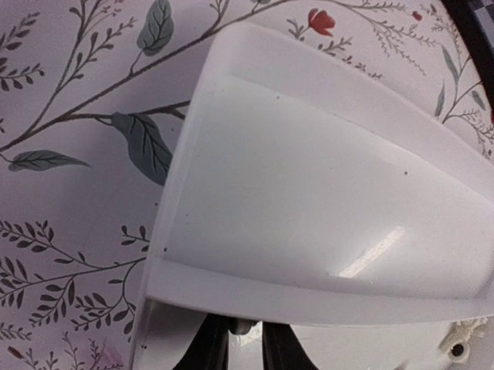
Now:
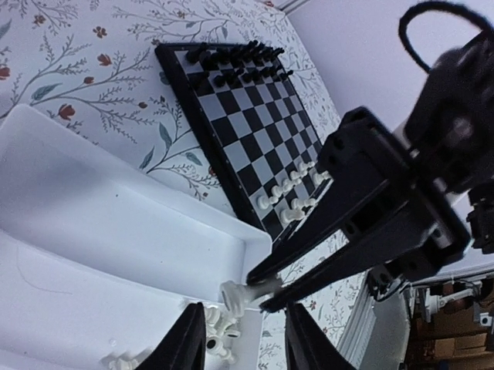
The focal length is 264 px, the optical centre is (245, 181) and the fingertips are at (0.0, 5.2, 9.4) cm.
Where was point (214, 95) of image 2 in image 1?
[484, 8]
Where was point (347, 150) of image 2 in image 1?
out of view
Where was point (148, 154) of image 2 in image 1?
[440, 93]
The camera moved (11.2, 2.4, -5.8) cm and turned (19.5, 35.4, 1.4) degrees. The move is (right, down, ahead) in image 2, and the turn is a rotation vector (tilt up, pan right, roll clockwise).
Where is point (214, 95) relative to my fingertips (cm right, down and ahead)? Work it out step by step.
Match in image 1: (484, 8)
Lens distortion: too large to triangulate
Depth by eye ≈ 30.5 cm
Right of the camera ≈ -3.6 cm
Down from the camera ≈ -10.4 cm
From the fingertips = (right, down, depth) − fingertips = (-3.6, -10.4, 30.5) − (0.0, 5.2, 9.4) = (-3.6, -15.6, 21.1) cm
Is that point where the fingertips would close? no
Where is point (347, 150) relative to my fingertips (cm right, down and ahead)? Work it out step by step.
Match in image 1: out of view, so can't triangulate
Depth by eye ≈ 13.1 cm
Right of the camera ≈ 5.4 cm
Down from the camera ≈ -1.6 cm
From the fingertips = (right, down, depth) − fingertips = (5.4, -1.6, 13.1) − (0.0, 5.2, 9.4) = (5.4, -6.8, 3.7) cm
Is that point where the fingertips would close? no
